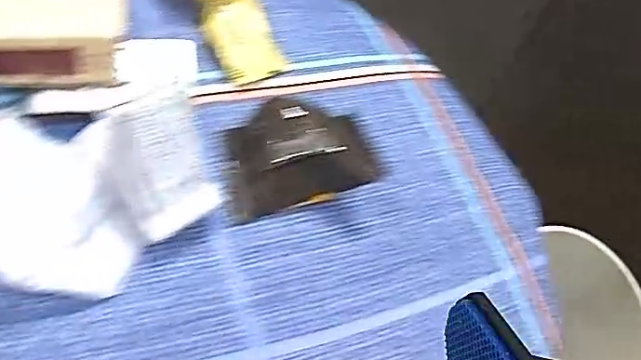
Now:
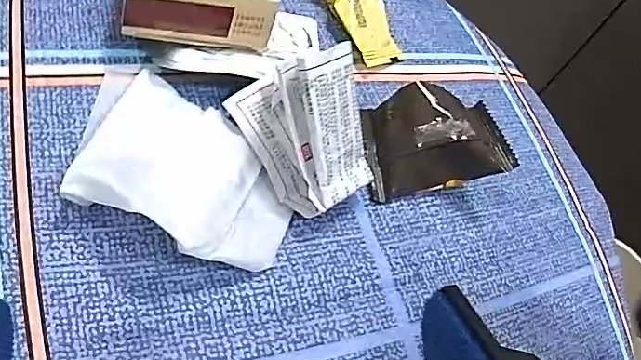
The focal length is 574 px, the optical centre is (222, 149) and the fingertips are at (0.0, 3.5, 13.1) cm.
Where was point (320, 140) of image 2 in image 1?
[146, 172]
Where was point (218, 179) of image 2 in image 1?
[65, 213]
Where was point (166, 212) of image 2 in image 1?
out of view
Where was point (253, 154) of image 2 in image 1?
[105, 186]
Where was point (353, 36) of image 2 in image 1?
[227, 55]
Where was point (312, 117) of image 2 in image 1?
[136, 150]
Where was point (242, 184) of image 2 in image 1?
[88, 216]
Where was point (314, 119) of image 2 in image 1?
[139, 151]
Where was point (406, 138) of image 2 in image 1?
[267, 155]
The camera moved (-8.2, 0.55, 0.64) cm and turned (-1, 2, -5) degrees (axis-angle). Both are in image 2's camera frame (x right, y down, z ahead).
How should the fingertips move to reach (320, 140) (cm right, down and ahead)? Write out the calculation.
Match in image 1: (146, 172)
Lens distortion: small
Without the rotation = (146, 172) rotated by (1, -2, 5) degrees = (124, 154)
Shift in x = 124 − 320 = -196 px
Pixels from centre = 124 − 222 = -98 px
Depth = (focal length × move right − pixels from centre × move ahead) ÷ shift = (574 × (-8.2) − (-98) × 0.64) ÷ (-196) = (-4706.8 − (-62.72)) ÷ (-196) = -4644.08 ÷ (-196) = 23.7 cm
Right of the camera = (x − centre x) × depth ÷ focal length = (320 − 222) × 23.7 ÷ 574 = 4.0 cm
Down from the camera = (y − centre y) × depth ÷ focal length = (140 − 149) × 23.7 ÷ 574 = -0.4 cm
Offset = (right, down, depth) − fingertips = (4.0, -0.4, 23.7) − (0.0, 3.5, 13.1) = (4.0, -3.9, 10.6) cm
Would the fingertips close on that exact spot? no
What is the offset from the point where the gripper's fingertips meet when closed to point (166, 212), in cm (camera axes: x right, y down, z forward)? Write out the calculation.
Match in image 1: out of view, so can't triangulate
Depth ≈ 20.9 cm
Right of the camera = (x − centre x) × depth ÷ focal length = (166 − 222) × 20.9 ÷ 574 = -2.0 cm
Down from the camera = (y − centre y) × depth ÷ focal length = (212 − 149) × 20.9 ÷ 574 = 2.3 cm
Offset = (right, down, depth) − fingertips = (-2.0, 2.3, 20.9) − (0.0, 3.5, 13.1) = (-2.0, -1.2, 7.8) cm
Would the fingertips close on that exact spot? no
